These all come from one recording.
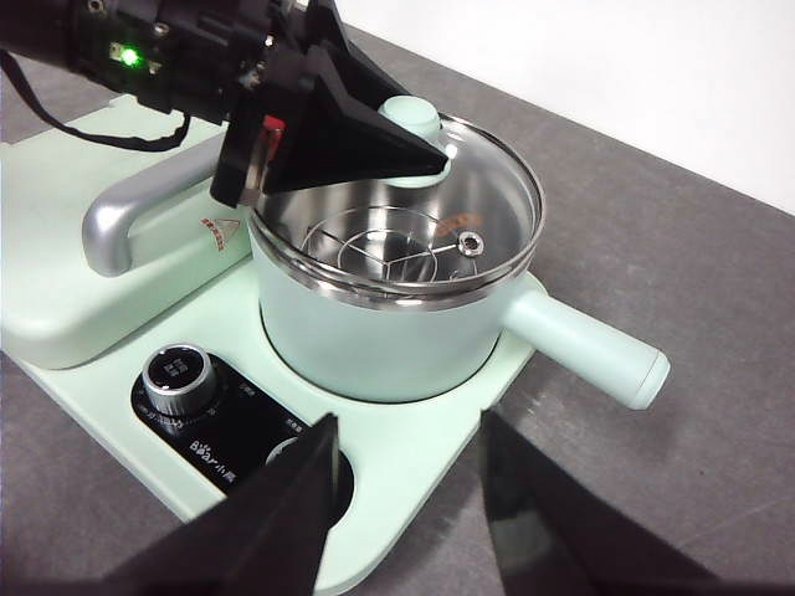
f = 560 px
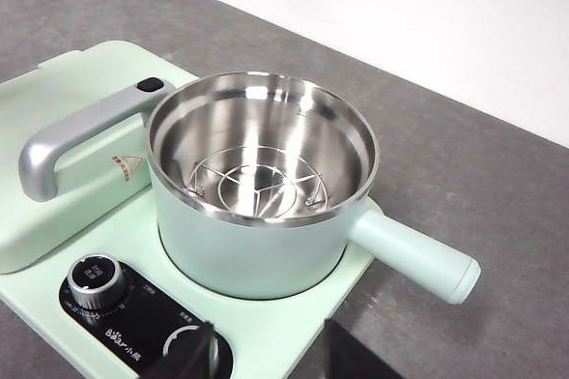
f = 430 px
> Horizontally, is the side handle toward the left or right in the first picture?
left
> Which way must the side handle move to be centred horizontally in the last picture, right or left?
right
